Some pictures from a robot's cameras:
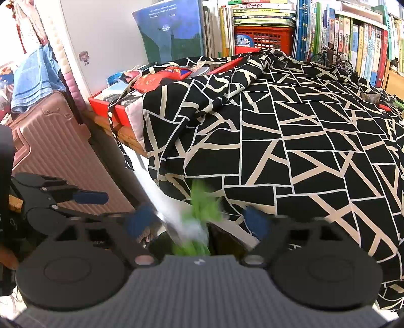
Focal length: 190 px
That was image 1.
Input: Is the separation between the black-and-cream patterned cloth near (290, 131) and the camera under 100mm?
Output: no
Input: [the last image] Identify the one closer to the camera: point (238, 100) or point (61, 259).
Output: point (61, 259)
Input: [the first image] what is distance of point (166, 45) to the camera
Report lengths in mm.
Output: 464mm
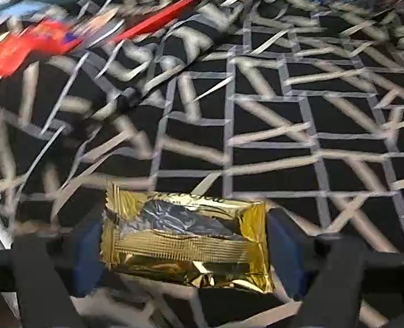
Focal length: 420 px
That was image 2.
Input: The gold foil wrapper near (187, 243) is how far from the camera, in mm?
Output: 129mm
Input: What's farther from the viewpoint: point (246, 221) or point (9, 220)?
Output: point (9, 220)
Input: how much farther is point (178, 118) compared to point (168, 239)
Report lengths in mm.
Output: 321mm
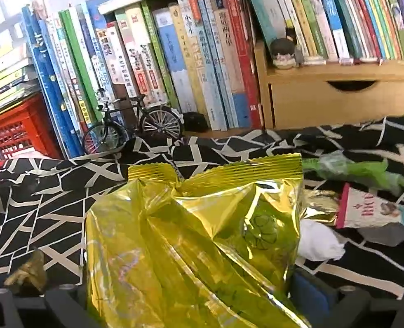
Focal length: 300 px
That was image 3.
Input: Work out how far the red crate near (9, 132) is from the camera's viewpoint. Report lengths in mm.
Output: 495mm
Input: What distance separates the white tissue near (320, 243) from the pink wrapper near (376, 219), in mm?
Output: 56mm
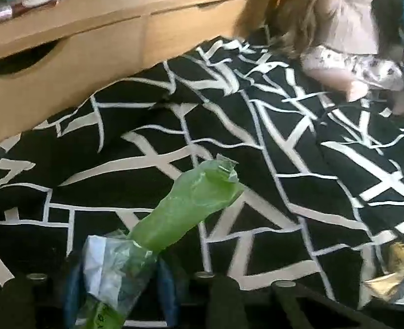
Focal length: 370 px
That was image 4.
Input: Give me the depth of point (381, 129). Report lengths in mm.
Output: 401mm
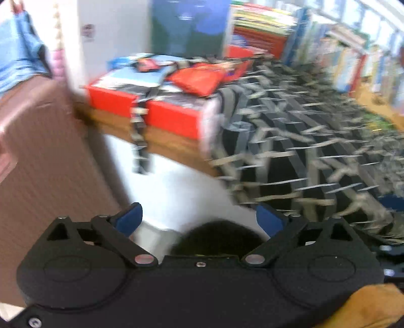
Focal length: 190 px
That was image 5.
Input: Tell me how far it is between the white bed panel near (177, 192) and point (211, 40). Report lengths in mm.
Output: 411mm
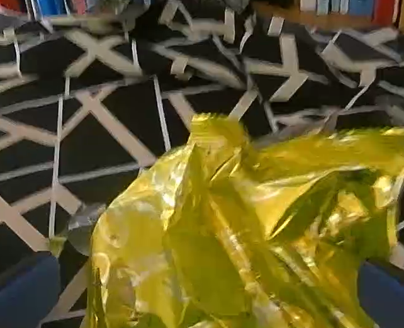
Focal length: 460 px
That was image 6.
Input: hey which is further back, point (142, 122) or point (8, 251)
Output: point (142, 122)
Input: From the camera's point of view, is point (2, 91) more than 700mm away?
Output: no
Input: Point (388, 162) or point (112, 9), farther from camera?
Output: point (112, 9)
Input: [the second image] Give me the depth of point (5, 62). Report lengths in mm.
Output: 409mm
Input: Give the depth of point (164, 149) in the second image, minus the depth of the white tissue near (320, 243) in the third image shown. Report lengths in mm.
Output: 184mm
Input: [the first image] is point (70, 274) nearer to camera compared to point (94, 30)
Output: yes
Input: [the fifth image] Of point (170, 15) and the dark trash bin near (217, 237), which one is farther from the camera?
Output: the dark trash bin near (217, 237)
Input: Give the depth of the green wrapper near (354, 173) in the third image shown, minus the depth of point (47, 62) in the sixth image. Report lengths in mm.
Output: -69mm
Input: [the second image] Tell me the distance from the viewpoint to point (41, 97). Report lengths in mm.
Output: 393mm
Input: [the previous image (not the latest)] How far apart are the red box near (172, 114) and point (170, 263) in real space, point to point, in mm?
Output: 266mm
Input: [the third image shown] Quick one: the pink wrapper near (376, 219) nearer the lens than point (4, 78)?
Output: yes
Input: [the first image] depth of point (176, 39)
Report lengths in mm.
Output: 436mm
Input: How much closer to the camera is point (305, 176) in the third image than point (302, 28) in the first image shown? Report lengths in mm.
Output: 119mm
